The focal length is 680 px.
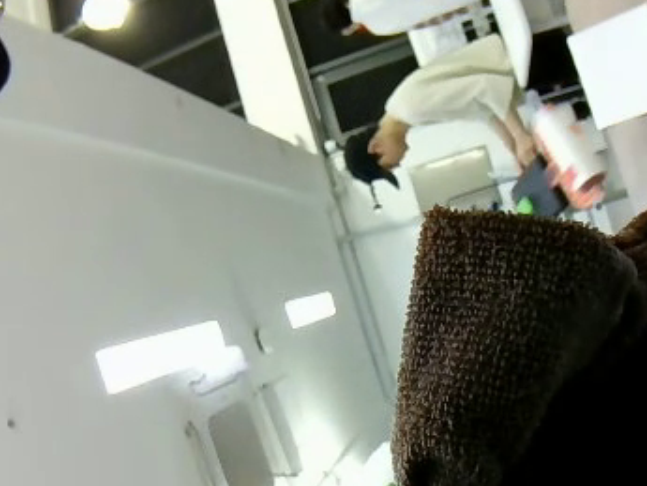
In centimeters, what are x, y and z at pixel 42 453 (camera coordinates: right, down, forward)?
(-93.5, 65.4, 203.5)

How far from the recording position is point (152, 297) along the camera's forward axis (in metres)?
3.071

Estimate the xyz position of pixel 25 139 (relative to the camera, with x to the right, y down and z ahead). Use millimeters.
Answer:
(-1178, -423, 2515)

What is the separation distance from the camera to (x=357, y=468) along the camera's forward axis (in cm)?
465.0

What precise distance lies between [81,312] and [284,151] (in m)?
3.478

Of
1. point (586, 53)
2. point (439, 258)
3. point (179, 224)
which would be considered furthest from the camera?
point (179, 224)

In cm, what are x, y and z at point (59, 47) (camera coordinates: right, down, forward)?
(-123.2, -91.3, 293.6)

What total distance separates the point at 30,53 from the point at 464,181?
4.284 m

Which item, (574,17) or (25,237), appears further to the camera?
(25,237)

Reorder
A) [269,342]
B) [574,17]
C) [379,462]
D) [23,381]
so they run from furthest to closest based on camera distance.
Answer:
[379,462] > [269,342] > [23,381] > [574,17]

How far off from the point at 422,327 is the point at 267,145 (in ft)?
17.680

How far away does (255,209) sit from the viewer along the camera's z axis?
472.3 centimetres

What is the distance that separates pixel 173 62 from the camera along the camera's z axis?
7069 mm

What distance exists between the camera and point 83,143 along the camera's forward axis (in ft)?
9.581

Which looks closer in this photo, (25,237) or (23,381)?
(23,381)

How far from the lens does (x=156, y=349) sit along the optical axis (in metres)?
2.953

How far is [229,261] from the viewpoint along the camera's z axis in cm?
398.6

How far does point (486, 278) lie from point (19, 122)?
107.77 inches

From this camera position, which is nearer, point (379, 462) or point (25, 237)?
point (25, 237)

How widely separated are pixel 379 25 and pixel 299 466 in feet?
8.696

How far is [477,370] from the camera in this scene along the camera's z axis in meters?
0.119

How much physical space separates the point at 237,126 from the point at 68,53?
2.007 meters

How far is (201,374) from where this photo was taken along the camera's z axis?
323.0cm
